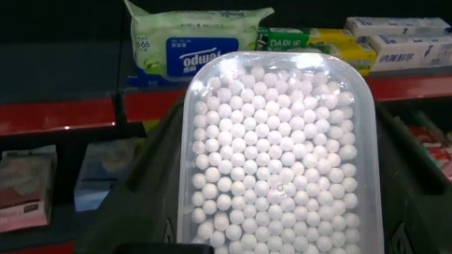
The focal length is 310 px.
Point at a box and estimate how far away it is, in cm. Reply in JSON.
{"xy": [429, 50], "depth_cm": 53.9}
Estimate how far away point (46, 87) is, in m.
0.415
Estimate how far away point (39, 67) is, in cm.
44.6
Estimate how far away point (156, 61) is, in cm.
40.3
